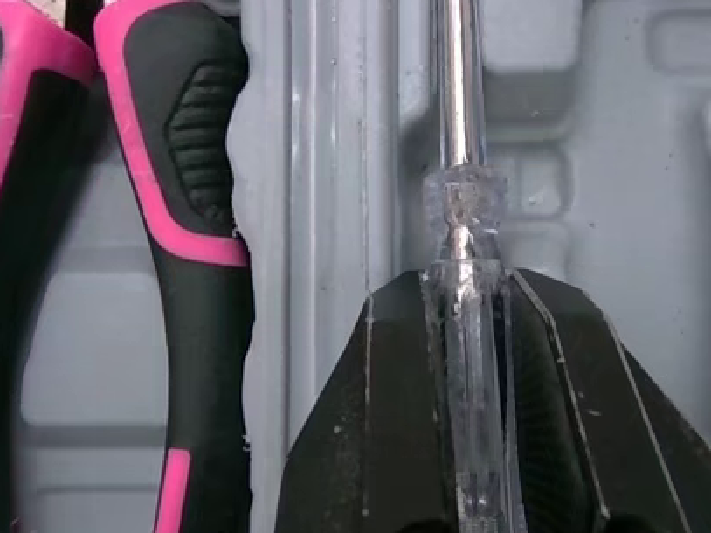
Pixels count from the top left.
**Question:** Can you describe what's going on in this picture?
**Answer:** Dark gripper jaws reach in from the bottom around the clear handle of a screwdriver with a shiny metal shaft. Beneath it is a grey molded plastic surface with ridges and recesses, like the inside of a tool case. On the left are black and pink tool handles.

**Question:** Work out how far the point at [196, 140] is from the camera's viewpoint. (in inches)
**Answer:** 4.2 inches.

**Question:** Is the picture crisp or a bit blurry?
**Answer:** A bit soft and grainy

**Question:** Please report the distance between the lens and pixel [159, 418]. (in inches)
**Answer:** 4.8 inches.

